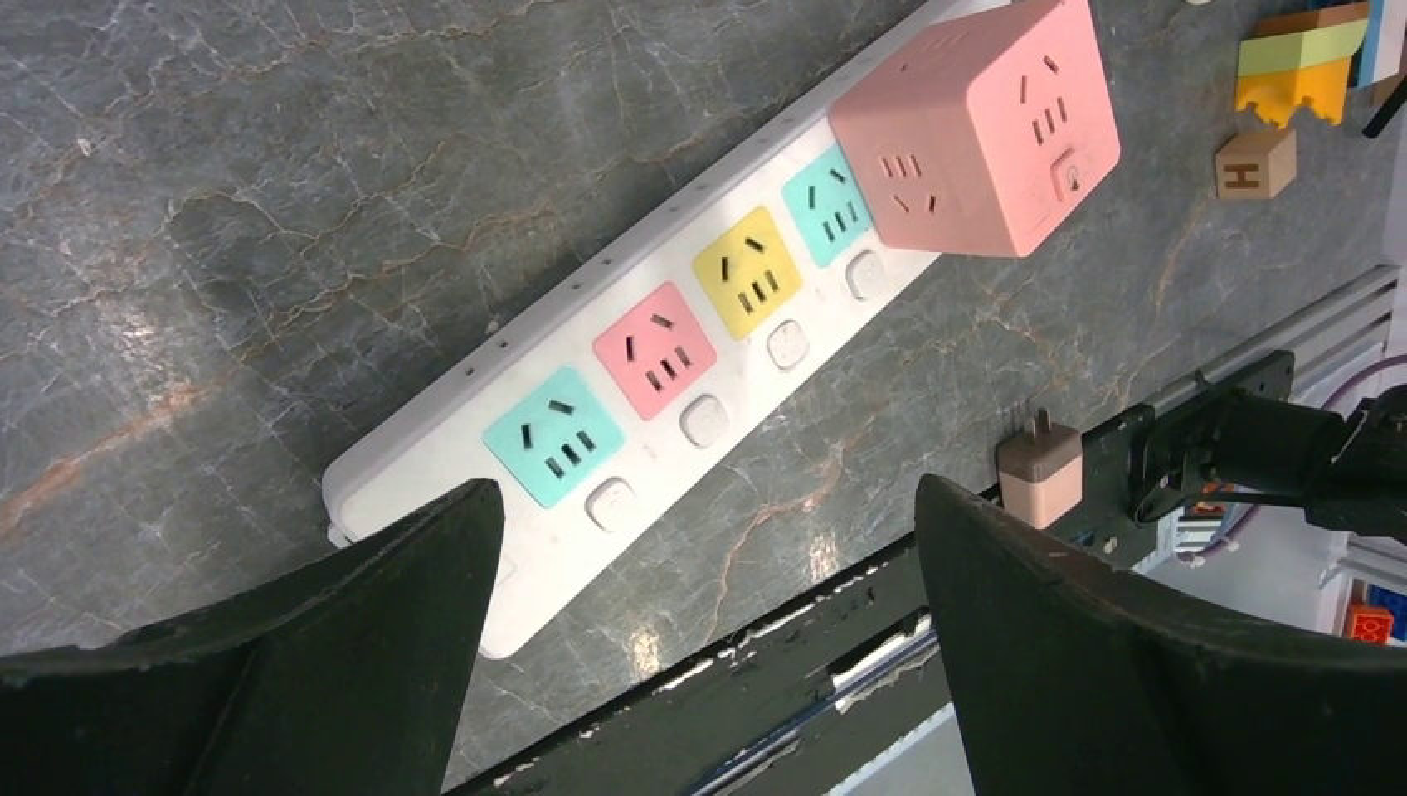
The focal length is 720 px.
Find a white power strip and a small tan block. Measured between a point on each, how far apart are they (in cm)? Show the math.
White power strip: pixel (525, 422), depth ≈ 21.2 cm
Small tan block: pixel (1258, 161), depth ≈ 41.4 cm
Difference across the image ≈ 40.1 cm
Depth difference = 41.4 − 21.2 = 20.2 cm
Straight-line distance = √(difference across the image² + depth difference²) = √(40.1² + 20.2²) = 44.9 cm
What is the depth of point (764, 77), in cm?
26.1
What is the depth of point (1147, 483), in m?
0.46
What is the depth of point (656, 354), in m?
0.23
